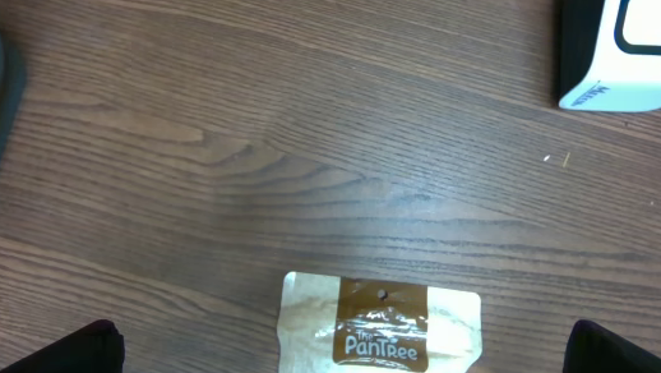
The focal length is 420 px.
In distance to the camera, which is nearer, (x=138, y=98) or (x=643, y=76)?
(x=643, y=76)

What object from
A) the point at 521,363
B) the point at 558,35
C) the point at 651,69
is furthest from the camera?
the point at 558,35

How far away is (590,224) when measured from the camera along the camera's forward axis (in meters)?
0.33

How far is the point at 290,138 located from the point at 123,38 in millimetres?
159

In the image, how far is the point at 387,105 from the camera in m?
0.34

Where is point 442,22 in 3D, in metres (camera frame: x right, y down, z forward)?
(0.093, -0.136, 0.346)

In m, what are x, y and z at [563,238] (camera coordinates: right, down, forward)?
(0.190, 0.042, 0.332)

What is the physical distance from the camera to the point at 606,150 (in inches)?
13.31

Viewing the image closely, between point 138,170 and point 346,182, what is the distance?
0.17m

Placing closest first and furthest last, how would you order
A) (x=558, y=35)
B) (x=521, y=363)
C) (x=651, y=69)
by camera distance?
(x=651, y=69), (x=521, y=363), (x=558, y=35)

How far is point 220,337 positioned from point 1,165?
0.22 meters

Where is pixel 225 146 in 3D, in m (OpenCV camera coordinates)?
(-0.084, -0.032, 0.335)

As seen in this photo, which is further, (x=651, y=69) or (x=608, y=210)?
(x=608, y=210)

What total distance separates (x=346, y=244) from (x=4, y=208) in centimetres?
27.2

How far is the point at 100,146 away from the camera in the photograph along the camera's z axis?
0.33m

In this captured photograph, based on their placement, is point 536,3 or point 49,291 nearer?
point 49,291

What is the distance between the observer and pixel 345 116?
0.34 meters

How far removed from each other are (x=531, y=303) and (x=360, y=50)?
24.8 cm

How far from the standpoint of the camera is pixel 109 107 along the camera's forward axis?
337 millimetres

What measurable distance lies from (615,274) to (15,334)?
481 mm

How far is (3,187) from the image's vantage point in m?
0.33

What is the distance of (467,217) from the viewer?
13.09 inches

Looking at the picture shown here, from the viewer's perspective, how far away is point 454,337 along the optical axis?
31.2cm
